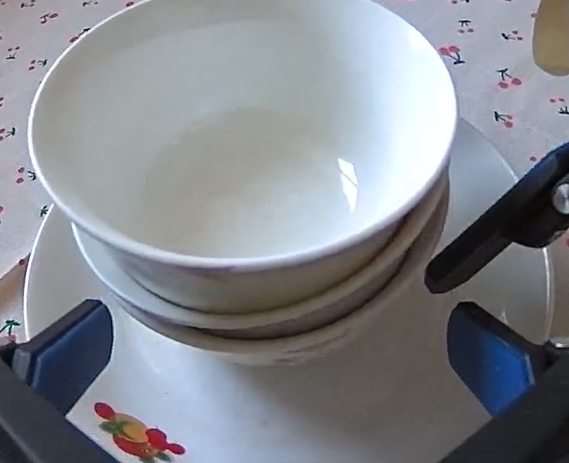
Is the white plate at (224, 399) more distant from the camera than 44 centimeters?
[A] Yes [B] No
B
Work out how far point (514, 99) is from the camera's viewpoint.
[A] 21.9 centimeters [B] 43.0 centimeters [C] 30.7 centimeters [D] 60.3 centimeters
C
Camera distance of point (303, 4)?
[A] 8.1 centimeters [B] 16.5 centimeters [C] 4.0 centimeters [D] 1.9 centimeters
B
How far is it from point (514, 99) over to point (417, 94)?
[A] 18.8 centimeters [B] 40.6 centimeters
A
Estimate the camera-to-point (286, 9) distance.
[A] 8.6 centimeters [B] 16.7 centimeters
B
